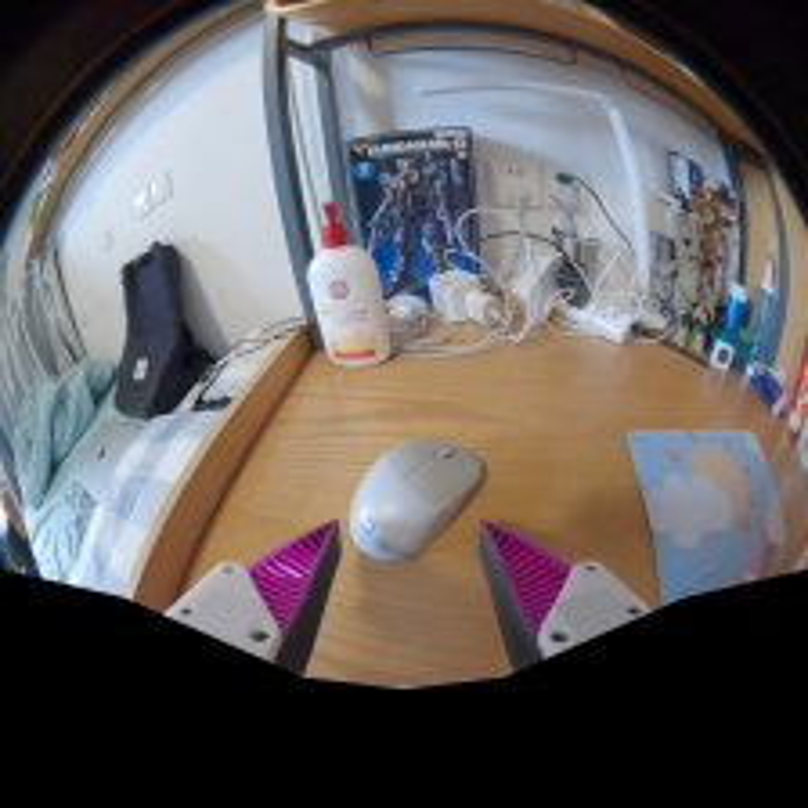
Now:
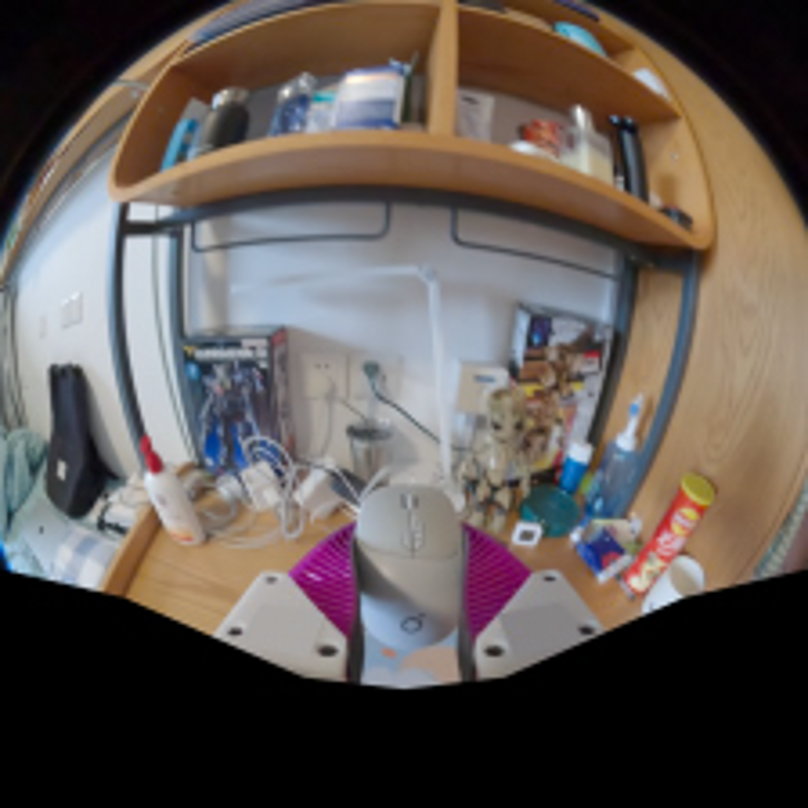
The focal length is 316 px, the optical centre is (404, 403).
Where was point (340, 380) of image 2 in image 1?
[534, 188]
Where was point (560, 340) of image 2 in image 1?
[710, 186]
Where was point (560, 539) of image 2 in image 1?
[740, 370]
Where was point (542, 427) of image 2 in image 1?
[710, 261]
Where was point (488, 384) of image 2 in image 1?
[668, 207]
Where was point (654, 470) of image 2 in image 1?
[787, 322]
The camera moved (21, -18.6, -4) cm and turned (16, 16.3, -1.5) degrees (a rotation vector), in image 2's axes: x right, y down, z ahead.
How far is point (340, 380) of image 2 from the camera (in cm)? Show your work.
Same point in image 1: (534, 188)
Lens distortion: too large to triangulate
Estimated depth ≈ 57.7 cm
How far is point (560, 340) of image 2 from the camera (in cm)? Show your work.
Same point in image 1: (710, 186)
Lens distortion: too large to triangulate
Estimated depth ≈ 49.0 cm
